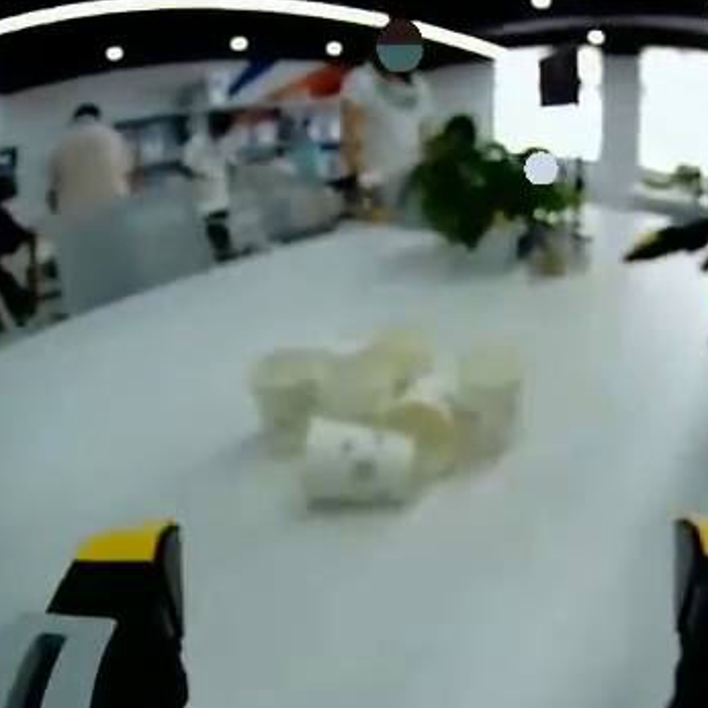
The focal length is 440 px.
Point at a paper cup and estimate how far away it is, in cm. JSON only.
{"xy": [357, 463], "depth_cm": 32.4}
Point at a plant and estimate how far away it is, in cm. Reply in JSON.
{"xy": [469, 185], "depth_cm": 80.9}
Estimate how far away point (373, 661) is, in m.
0.218
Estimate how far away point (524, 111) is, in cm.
511.8
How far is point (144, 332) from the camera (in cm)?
71.6
